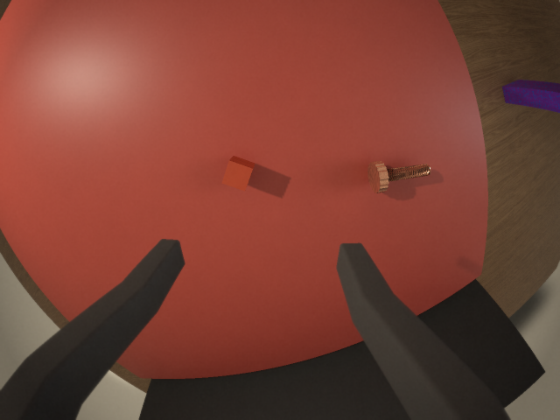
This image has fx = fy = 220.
Compared with the block @ 238,172, is the surface at 90,255 closer to the camera?
A) Yes B) No
B)
Estimate the camera's range to the bolt @ 381,177.
A) 23.0 cm B) 13.2 cm
A)
Say the depth of the surface at 143,209.
A) 28.1 cm B) 14.1 cm C) 39.7 cm D) 19.9 cm
A)
Camera-to-surface at 149,245 range?
A) 30.7 cm B) 14.0 cm
A)
Say the depth of the surface at 311,26.
A) 19.1 cm B) 10.5 cm
A)
how far is it the bolt @ 381,177 to the block @ 238,172
A) 7.7 cm B) 15.9 cm
B)
Can you tell how far the surface at 487,251 is from the camera?
A) 289.2 cm B) 143.3 cm
B)
I'd like to know the distance between the surface at 311,26 and the surface at 290,393.
A) 43.6 cm B) 26.5 cm C) 71.6 cm
C)
